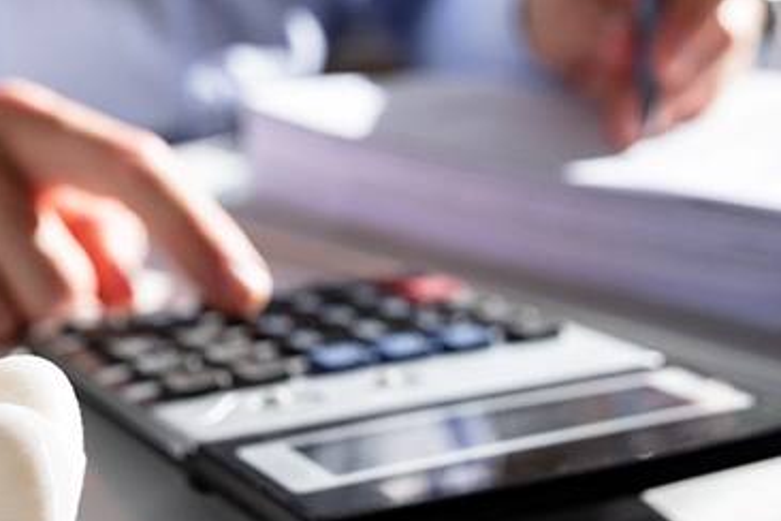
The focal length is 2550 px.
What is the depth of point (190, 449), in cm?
60.6
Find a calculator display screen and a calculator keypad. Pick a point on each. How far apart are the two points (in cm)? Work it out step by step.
Calculator display screen: at (481, 428), depth ~ 61.0 cm
Calculator keypad: at (295, 338), depth ~ 67.6 cm
Offset in the image plane ~ 4.9 cm
Depth offset = 67.6 - 61.0 = 6.6 cm
Straight-line distance = sqrt(offset in the image plane**2 + depth offset**2) = sqrt(4.9**2 + 6.6**2) = 8.2 cm
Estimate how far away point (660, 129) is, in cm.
89.0
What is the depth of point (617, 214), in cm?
79.2
